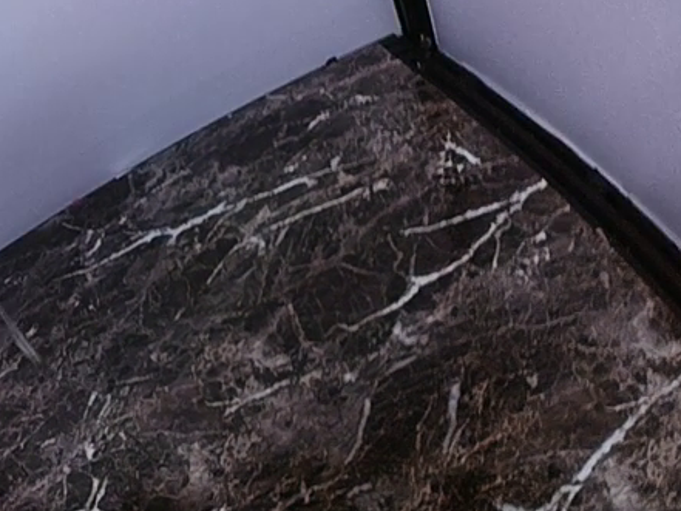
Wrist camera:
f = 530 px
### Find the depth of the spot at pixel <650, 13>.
approx. 10.8 inches

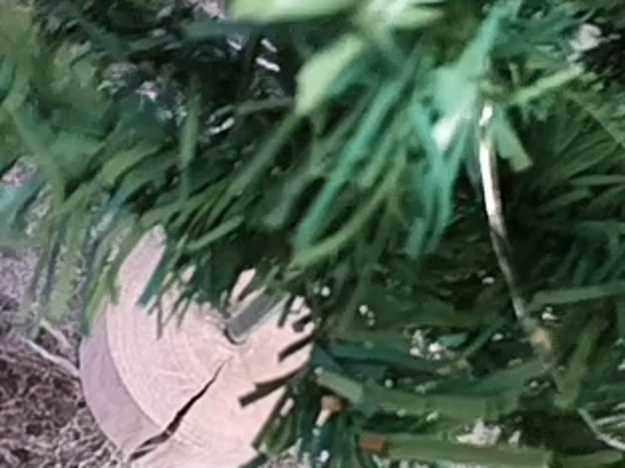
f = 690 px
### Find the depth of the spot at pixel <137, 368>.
approx. 8.7 inches

